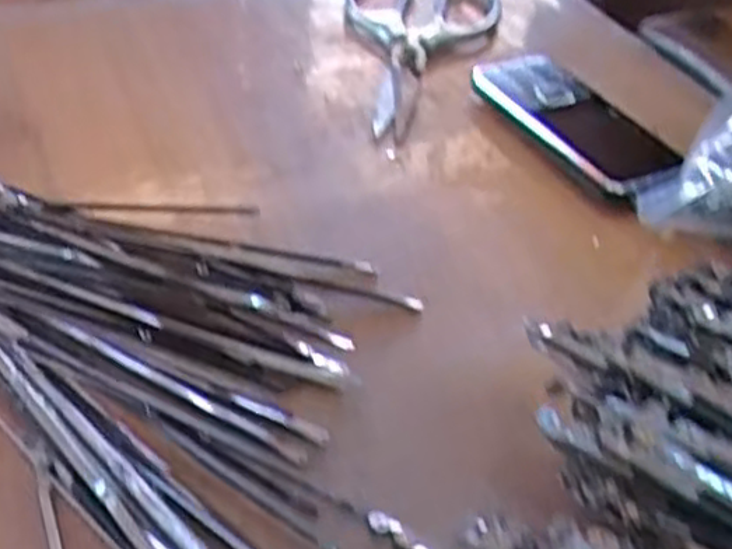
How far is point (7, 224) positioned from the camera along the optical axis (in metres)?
0.382

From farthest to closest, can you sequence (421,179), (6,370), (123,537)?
(421,179), (6,370), (123,537)

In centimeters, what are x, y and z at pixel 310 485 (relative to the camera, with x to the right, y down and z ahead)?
(-1.9, 7.1, 30.2)

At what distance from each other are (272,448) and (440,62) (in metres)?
0.307

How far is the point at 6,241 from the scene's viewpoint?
37.6cm

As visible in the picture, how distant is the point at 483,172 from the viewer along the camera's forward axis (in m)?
0.464

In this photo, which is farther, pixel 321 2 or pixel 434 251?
pixel 321 2

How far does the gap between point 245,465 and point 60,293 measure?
0.108 m

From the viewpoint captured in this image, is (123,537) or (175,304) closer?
(123,537)

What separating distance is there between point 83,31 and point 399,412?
34.4cm

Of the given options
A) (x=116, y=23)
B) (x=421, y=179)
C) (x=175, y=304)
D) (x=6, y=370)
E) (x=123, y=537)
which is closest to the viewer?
(x=123, y=537)

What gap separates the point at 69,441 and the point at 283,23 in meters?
0.342

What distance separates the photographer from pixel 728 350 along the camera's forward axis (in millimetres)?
276

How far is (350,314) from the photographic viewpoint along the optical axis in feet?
1.216

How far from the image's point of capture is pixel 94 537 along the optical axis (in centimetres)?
27.9

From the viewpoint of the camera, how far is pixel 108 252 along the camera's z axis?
1.232ft

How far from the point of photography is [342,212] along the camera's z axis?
421mm

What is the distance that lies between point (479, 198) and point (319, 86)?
0.120 m

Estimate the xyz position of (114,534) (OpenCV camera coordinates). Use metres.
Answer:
(-0.079, 0.082, 0.280)

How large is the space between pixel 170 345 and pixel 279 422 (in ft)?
0.179

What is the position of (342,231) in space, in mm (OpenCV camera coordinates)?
(-11, -19, 409)

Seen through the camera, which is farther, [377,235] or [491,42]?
[491,42]

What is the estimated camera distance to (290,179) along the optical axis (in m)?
0.443
